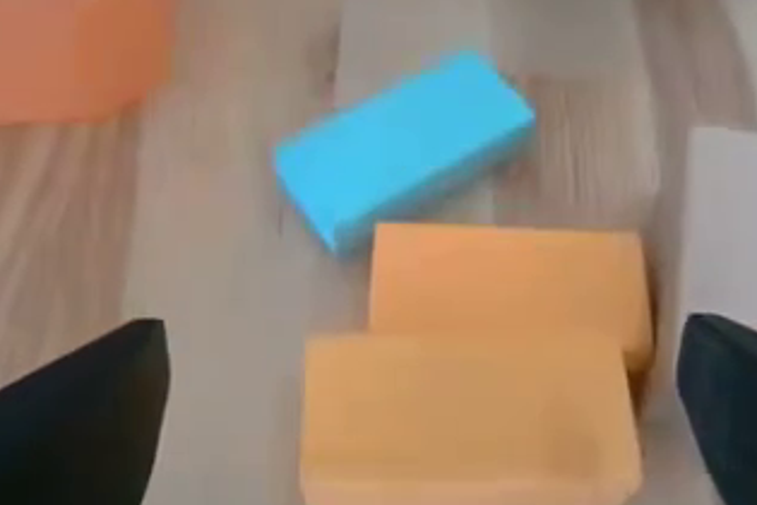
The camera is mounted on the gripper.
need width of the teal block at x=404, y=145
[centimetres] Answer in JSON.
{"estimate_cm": 3.1}
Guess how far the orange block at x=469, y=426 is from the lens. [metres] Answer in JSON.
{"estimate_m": 0.146}
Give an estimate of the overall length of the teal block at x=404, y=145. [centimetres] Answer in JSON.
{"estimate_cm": 6.3}
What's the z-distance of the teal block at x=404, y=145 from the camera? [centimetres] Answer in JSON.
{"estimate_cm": 19.6}
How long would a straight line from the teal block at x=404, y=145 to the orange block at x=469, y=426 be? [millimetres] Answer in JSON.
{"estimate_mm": 77}
